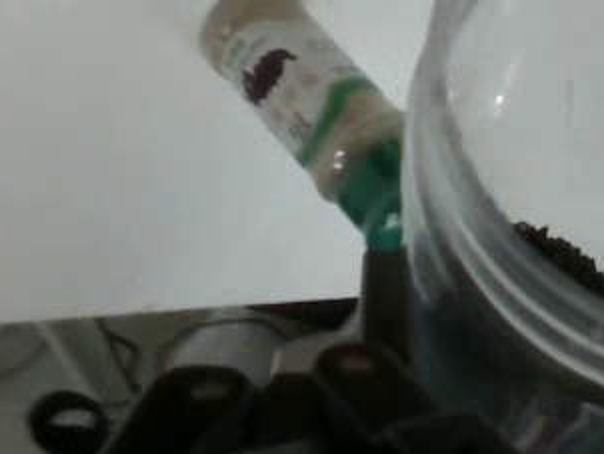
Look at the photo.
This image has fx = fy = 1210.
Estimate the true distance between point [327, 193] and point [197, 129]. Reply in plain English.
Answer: ~0.084 m
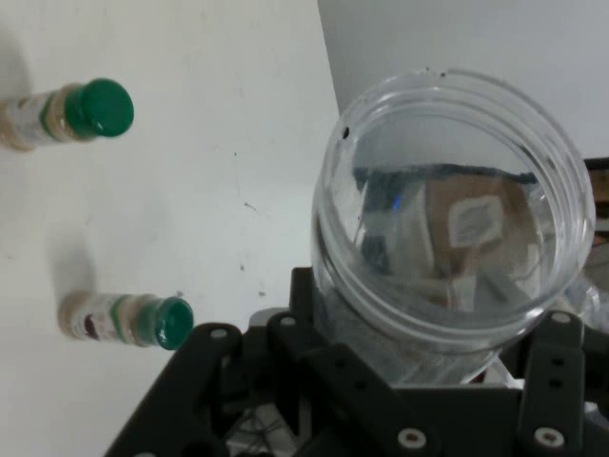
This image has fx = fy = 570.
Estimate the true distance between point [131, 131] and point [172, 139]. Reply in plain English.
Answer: ~0.050 m
